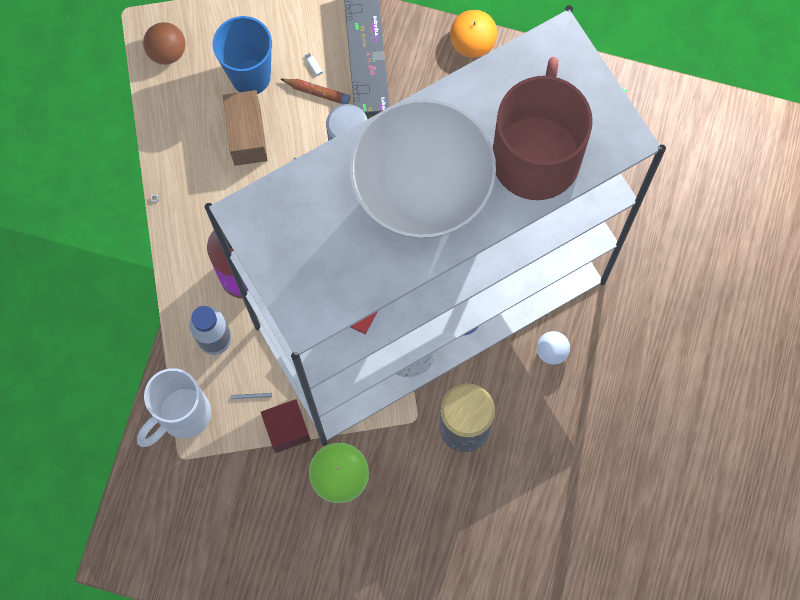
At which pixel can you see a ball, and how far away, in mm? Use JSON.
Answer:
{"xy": [164, 43], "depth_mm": 2080}

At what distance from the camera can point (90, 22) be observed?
2969 mm

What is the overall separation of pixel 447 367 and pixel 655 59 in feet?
3.779

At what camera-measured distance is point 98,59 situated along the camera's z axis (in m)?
2.949

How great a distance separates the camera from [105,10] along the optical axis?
9.759ft

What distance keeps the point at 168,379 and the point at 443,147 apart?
0.572 m

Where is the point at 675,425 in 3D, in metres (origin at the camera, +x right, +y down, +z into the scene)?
(0.353, 0.161, 2.001)

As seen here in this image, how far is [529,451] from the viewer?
6.542 ft

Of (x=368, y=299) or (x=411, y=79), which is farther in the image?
(x=411, y=79)

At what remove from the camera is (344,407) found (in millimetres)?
2001

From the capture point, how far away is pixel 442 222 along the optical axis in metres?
1.527

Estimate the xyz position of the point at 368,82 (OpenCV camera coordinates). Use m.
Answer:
(-0.042, -0.290, 2.076)

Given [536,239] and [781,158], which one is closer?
[536,239]

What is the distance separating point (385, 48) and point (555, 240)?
54.6 cm

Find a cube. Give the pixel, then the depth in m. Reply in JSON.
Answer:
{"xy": [285, 426], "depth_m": 1.954}

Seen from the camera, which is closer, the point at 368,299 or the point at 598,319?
the point at 368,299

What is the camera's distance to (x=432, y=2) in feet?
9.754

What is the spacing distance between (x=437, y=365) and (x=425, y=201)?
0.507 m

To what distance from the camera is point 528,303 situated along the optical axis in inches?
80.07
